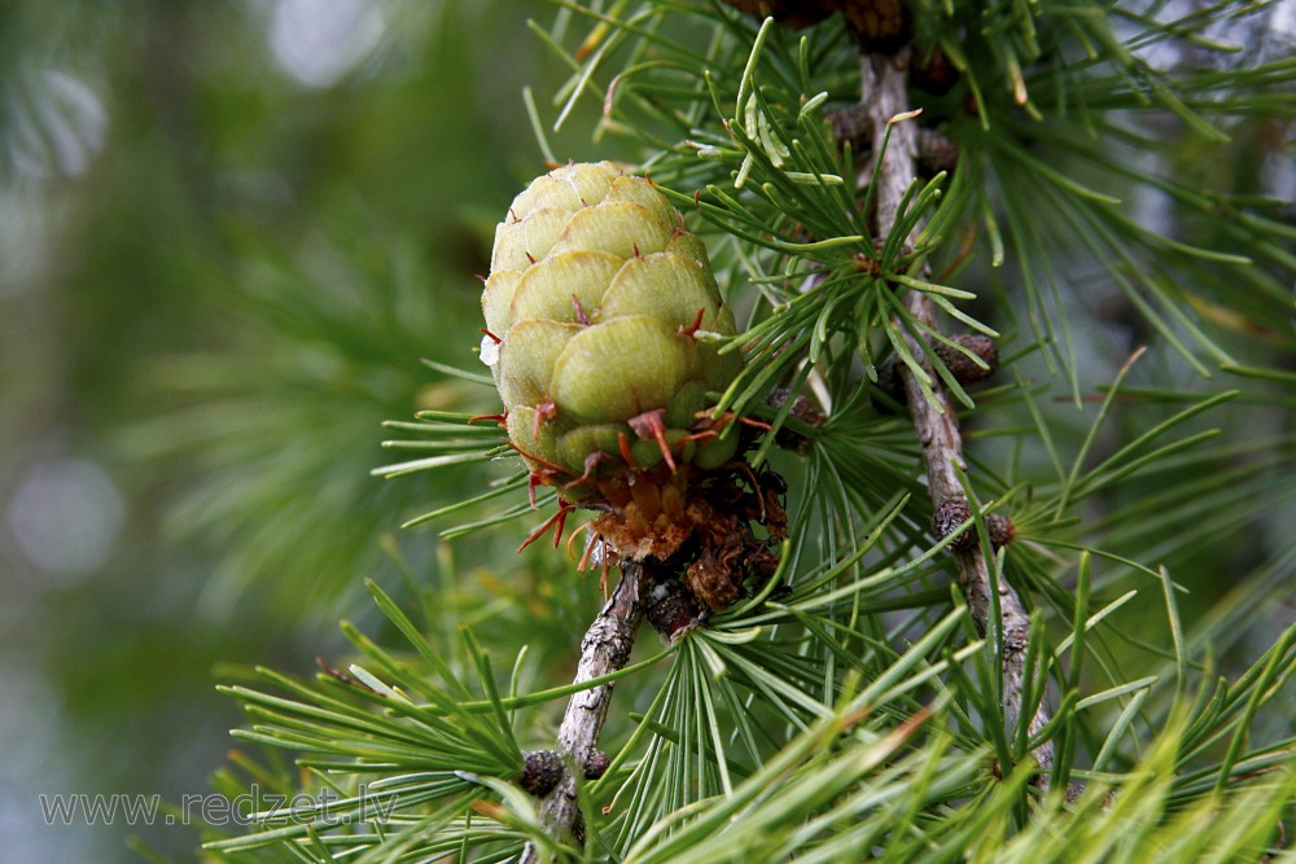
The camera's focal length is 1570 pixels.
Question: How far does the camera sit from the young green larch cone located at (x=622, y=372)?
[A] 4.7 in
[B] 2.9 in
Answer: A

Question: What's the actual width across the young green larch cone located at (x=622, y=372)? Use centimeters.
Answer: 2.0 cm

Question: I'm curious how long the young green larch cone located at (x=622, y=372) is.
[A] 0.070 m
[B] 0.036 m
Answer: B

